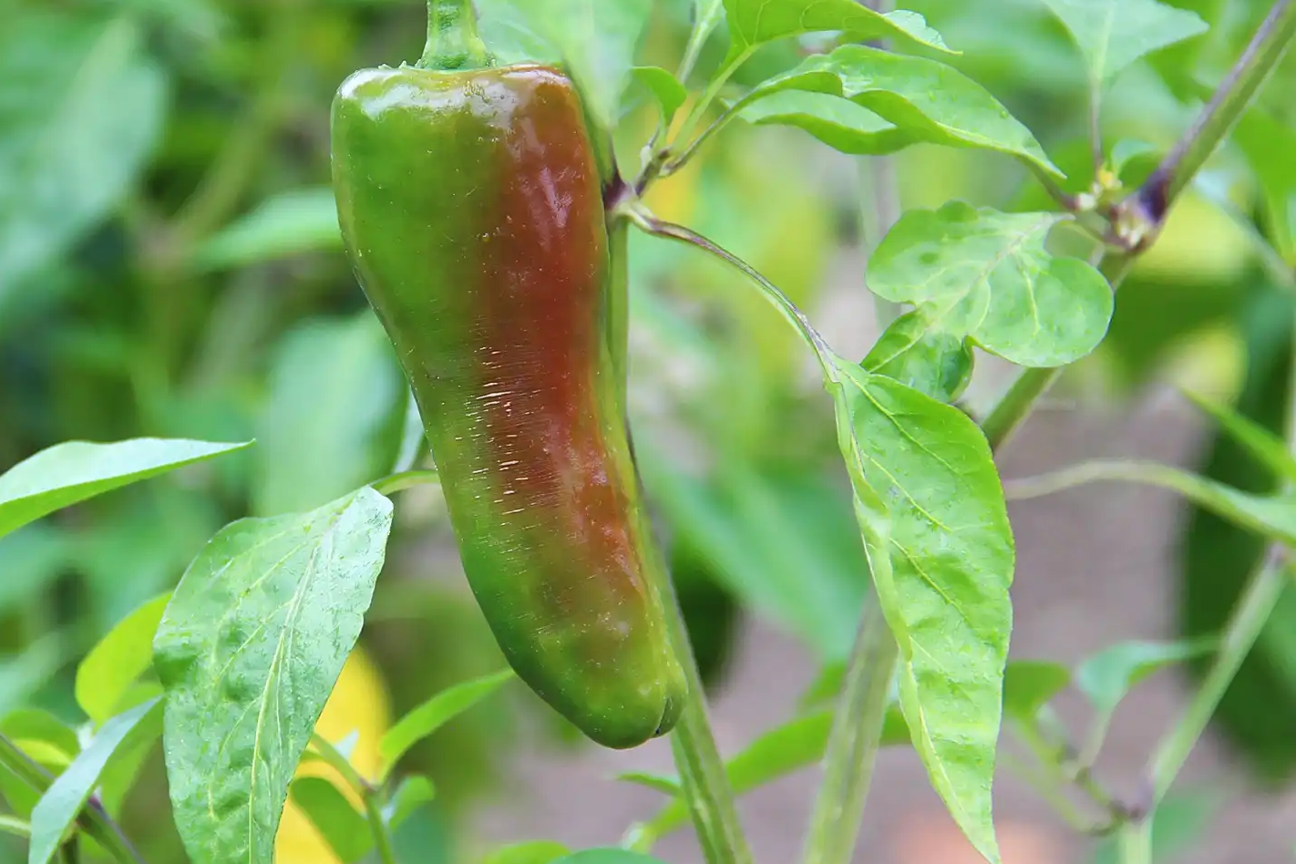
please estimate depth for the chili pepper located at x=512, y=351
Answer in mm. approximately 337 mm
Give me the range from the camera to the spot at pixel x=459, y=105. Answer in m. approximately 0.329 m
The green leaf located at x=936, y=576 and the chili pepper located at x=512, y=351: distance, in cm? approximately 6.4 cm
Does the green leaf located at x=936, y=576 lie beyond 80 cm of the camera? nope
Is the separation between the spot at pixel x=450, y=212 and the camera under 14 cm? nope
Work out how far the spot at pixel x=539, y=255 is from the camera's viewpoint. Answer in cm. approximately 33.3 cm
